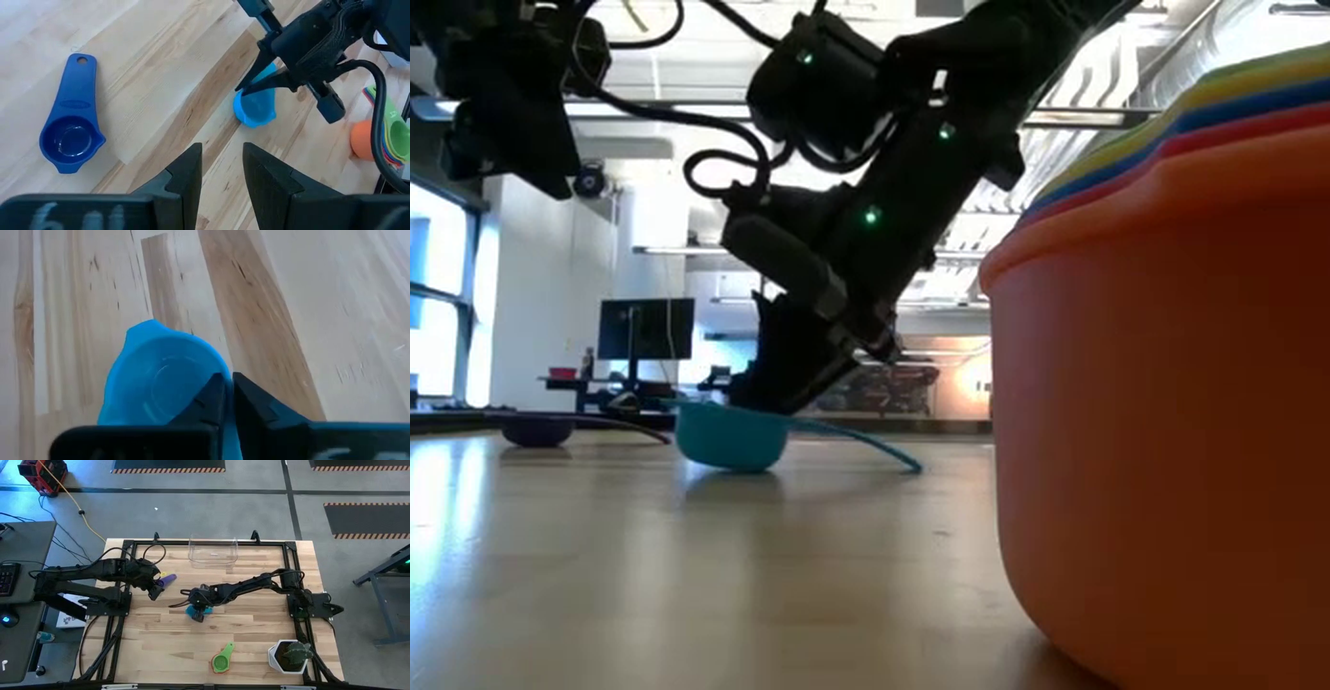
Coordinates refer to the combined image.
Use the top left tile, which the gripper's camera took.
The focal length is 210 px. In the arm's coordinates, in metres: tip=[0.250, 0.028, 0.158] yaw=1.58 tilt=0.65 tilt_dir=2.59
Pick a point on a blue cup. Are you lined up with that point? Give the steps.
Blue cup: pixel (69, 124)
Where the gripper would land if it went straight down: (164, 154)
Gap right in the image ~ -0.108 m
Gap up in the image ~ 0.031 m
Image right, in the arm's axes = (cos(yaw), sin(yaw)) = (cos(1.58), sin(1.58)) = (-0.009, 1.000)
Image up, in the arm's axes = (-sin(yaw), cos(yaw)) = (-1.000, -0.009)
Move = gap right * image right + gap up * image up = -0.108 * (-0.009, 1.000) + 0.031 * (-1.000, -0.009) = (-0.030, -0.108) m
Target = tip + move = (0.250, 0.028) + (-0.030, -0.108) = (0.220, -0.080) m
Length of the move = sqrt((-0.030)**2 + (-0.108)**2) = 0.112 m
Lined up (within 0.02 m)? 0.112 >= 0.02, so no
